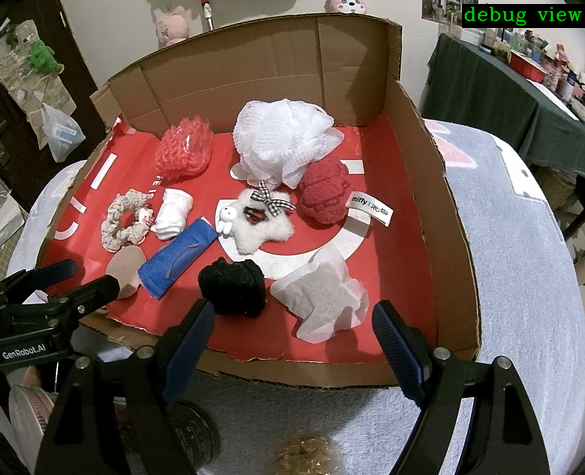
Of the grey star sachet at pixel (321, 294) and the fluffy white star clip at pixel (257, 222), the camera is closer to the grey star sachet.
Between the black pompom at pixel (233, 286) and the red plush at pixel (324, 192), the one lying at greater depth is the red plush.
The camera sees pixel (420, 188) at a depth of fifteen centimetres.
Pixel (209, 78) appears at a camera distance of twenty-two centimetres.
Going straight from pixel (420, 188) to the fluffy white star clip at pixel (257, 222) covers thirteen centimetres.
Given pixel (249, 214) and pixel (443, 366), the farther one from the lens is pixel (249, 214).
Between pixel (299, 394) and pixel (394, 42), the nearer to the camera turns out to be pixel (299, 394).
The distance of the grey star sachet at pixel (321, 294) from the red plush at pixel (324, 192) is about seven centimetres.
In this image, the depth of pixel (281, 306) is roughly sixteen centimetres.
